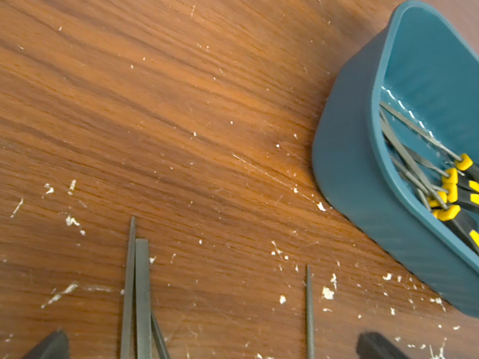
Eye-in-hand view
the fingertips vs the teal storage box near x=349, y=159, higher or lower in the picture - lower
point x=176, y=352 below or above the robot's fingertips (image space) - below
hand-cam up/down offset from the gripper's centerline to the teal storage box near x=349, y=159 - 0.012 m up
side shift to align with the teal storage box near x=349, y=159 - 0.086 m right
